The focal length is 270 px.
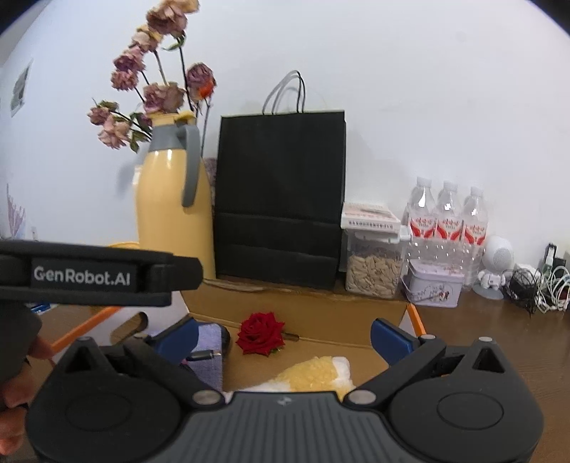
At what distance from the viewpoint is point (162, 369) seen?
2.57 inches

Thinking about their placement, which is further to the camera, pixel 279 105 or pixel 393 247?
pixel 279 105

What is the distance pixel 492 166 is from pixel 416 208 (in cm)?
23.0

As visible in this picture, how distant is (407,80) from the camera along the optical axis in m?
0.43

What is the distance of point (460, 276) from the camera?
40.7 cm

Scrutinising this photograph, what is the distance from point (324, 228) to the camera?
1.522ft

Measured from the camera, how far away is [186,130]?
332 millimetres

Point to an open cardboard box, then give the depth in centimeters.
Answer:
(321,313), 32.0 centimeters

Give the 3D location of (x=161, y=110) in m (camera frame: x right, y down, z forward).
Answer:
(-0.228, -0.268, 0.391)

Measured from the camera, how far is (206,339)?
265mm

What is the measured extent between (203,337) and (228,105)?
0.54m

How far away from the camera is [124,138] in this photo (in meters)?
0.43

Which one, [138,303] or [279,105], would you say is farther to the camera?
[279,105]

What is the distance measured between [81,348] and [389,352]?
0.12 metres

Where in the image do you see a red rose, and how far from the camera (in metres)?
(261,333), 0.301 metres

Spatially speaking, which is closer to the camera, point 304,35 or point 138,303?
point 138,303

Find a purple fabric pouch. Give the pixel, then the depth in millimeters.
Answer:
(208, 338), 266 millimeters

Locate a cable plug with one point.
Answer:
(203, 355)

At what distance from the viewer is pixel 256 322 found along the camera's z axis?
313 millimetres

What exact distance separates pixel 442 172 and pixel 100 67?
1159 millimetres

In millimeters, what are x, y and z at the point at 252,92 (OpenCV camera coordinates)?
(-77, -385, 529)
